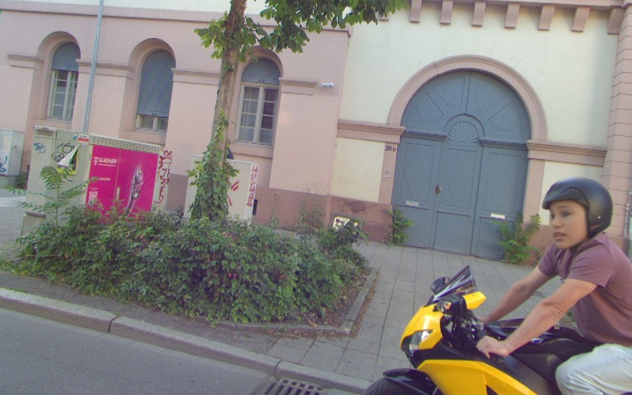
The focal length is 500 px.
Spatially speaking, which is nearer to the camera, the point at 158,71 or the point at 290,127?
the point at 290,127

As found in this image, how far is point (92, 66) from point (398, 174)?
7818mm

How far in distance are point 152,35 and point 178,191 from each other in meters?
3.68

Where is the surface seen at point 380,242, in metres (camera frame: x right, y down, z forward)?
(1.40, 0.94, 11.17)

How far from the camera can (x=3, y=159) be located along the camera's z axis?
40.0ft

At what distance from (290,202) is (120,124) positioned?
15.4ft

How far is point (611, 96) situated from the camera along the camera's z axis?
10.2 metres

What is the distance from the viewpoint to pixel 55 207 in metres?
5.14

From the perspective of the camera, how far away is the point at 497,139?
35.8ft

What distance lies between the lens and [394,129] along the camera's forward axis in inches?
435

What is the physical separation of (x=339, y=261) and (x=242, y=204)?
1927 mm

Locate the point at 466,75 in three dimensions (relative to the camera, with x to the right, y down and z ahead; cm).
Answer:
(333, -259, 1105)

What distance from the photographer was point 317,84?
1101cm

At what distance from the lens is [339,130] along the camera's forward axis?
37.3 feet

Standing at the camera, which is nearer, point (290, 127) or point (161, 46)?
point (290, 127)

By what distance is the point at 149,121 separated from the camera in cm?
1270

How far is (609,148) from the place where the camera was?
33.4 ft

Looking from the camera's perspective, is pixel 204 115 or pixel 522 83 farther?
pixel 204 115

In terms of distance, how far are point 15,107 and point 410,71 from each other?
999cm

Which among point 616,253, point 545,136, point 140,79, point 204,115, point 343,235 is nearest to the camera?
point 616,253

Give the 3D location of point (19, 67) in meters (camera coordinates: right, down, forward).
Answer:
(-7.64, -3.21, 12.66)

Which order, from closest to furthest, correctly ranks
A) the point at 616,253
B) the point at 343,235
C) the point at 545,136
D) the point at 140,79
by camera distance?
the point at 616,253 < the point at 343,235 < the point at 545,136 < the point at 140,79

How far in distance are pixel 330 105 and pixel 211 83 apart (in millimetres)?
2884
